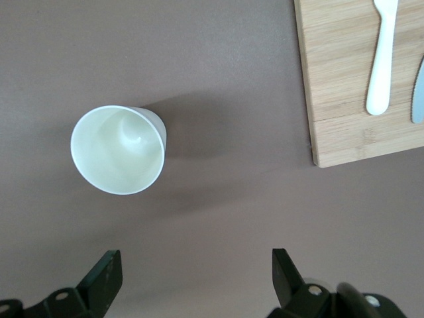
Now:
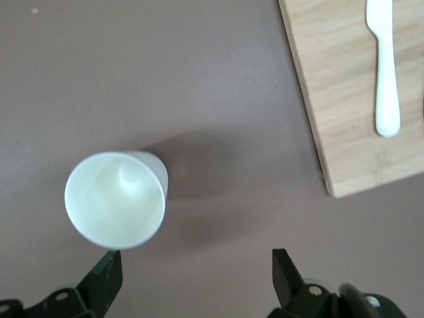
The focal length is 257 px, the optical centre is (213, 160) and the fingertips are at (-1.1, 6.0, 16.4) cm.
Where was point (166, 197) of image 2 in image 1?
[165, 152]
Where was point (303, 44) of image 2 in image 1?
[308, 16]
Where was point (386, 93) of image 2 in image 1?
[380, 73]
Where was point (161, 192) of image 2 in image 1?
[162, 146]
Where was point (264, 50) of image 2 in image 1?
[270, 18]
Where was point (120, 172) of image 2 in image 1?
[121, 127]
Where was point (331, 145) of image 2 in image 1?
[322, 118]
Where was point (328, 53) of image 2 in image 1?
[331, 27]
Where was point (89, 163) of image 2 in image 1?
[93, 114]
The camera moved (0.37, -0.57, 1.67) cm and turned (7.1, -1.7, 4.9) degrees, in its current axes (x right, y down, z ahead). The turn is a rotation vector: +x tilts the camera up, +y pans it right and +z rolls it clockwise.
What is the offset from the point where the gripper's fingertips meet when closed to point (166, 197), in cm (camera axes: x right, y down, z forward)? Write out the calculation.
Match in image 1: (165, 152)
Lens distortion: small
Without the rotation = (165, 152) rotated by (-7.1, 1.7, -4.9) degrees = (173, 188)
Shift in y = 188 - 197 = -9 px, too small to triangulate
Estimated depth ≈ 21.1 cm
Right of the camera = (x - centre x) × depth / focal length = (166 - 213) × 21.1 / 257 = -3.9 cm
Down from the camera = (y - centre y) × depth / focal length = (197 - 160) × 21.1 / 257 = 3.0 cm
Offset = (right, down, depth) - fingertips = (-3.9, 3.0, 21.1) - (-1.1, 6.0, 16.4) = (-2.8, -3.0, 4.7) cm
Between the fingers? no
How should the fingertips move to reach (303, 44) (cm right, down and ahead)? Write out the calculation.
Match in image 1: (308, 16)
Lens distortion: small
Without the rotation = (308, 16) rotated by (-7.1, 1.7, -4.9) degrees = (300, 47)
Shift in x = 300 - 303 = -3 px, too small to triangulate
Estimated depth ≈ 23.9 cm
Right of the camera = (x - centre x) × depth / focal length = (303 - 213) × 23.9 / 257 = 8.4 cm
Down from the camera = (y - centre y) × depth / focal length = (44 - 160) × 23.9 / 257 = -10.8 cm
Offset = (right, down, depth) - fingertips = (8.4, -10.8, 23.9) - (-1.1, 6.0, 16.4) = (9.5, -16.8, 7.5) cm
Between the fingers? no
